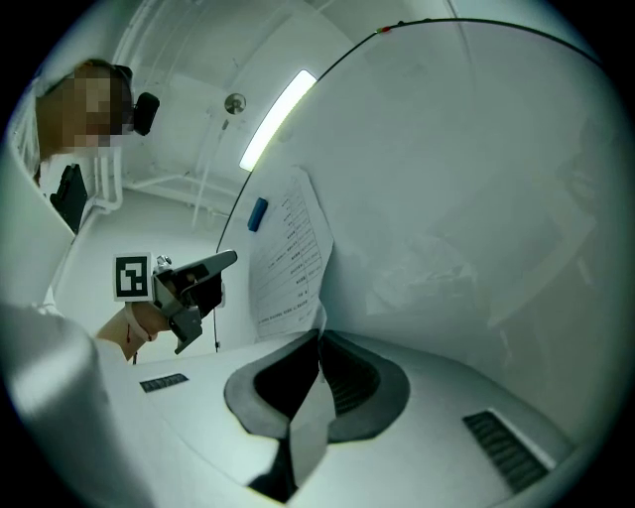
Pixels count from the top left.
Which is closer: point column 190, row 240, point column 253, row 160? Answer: Point column 253, row 160.
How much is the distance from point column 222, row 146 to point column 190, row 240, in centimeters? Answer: 142.3cm.
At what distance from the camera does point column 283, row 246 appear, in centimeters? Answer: 21.2cm.
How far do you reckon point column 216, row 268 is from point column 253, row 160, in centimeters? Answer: 173.6cm.
